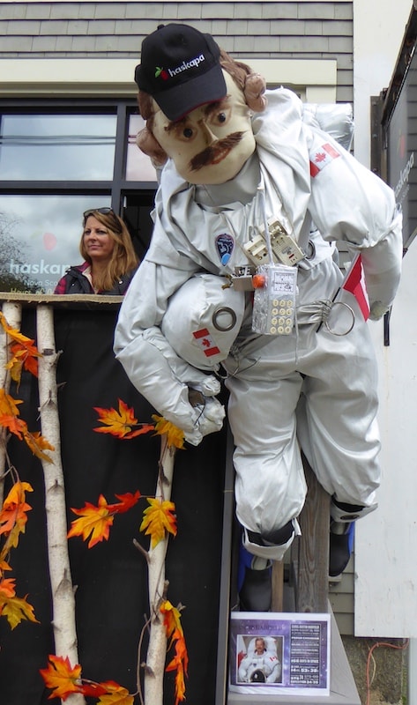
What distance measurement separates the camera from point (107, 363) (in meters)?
2.67

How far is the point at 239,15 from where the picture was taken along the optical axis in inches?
169

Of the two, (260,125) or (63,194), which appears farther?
(63,194)

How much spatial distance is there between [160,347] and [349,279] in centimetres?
69

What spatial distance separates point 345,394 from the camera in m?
2.35

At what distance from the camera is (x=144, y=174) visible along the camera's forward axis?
4340 mm

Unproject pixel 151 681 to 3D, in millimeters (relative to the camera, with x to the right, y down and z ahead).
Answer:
(-199, 1146, 2311)

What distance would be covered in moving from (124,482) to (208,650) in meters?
0.68

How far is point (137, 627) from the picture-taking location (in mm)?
2459

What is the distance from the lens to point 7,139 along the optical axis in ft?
15.1

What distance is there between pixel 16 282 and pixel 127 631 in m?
2.62

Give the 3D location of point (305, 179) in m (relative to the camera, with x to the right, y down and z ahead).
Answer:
(0.32, -0.57, 2.17)

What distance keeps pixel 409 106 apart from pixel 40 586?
2.82 meters

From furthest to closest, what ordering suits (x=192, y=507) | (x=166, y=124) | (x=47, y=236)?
(x=47, y=236) → (x=192, y=507) → (x=166, y=124)

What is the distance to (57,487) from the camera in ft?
8.20

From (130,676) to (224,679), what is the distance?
16.3 inches

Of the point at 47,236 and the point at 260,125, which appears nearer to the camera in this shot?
the point at 260,125

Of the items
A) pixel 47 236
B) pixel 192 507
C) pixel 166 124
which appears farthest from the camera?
pixel 47 236

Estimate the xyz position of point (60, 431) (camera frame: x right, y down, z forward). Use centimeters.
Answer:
(-59, 31, 262)

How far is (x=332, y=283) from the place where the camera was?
7.80ft

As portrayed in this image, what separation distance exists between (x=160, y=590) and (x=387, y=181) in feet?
8.59

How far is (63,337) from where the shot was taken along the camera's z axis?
8.84ft
